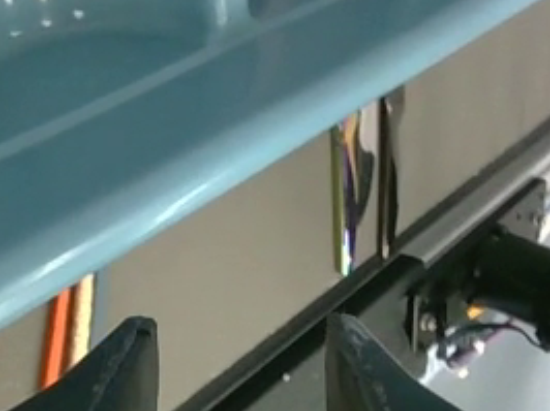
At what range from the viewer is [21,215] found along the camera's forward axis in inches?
8.23

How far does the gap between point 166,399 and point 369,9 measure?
224 millimetres

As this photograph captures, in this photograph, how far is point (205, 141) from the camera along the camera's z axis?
24.3 centimetres

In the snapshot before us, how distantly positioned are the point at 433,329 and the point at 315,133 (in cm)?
37.5

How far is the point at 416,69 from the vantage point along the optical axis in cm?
31.2

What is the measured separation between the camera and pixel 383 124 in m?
0.488

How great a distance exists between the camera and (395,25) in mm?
310

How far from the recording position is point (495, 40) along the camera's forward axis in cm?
56.3

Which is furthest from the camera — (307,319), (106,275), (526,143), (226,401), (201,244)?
(526,143)

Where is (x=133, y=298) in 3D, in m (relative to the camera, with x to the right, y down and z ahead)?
(-0.066, 0.043, 0.372)

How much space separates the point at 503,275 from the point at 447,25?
1.101 feet

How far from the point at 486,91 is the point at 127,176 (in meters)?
0.409

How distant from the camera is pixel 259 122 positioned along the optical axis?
256mm

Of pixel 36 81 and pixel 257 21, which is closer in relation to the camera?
pixel 36 81

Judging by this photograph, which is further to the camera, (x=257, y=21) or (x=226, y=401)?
(x=226, y=401)

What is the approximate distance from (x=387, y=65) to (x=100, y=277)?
6.04 inches

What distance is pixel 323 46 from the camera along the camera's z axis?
29.3cm

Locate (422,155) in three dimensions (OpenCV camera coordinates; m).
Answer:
(0.097, -0.032, 0.539)

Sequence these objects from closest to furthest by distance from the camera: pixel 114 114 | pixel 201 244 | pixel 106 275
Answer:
pixel 114 114 → pixel 106 275 → pixel 201 244

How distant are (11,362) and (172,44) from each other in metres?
0.150

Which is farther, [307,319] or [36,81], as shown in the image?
[307,319]

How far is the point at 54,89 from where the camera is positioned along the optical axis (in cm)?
25.6

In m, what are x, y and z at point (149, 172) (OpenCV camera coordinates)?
(-0.036, -0.009, 0.229)
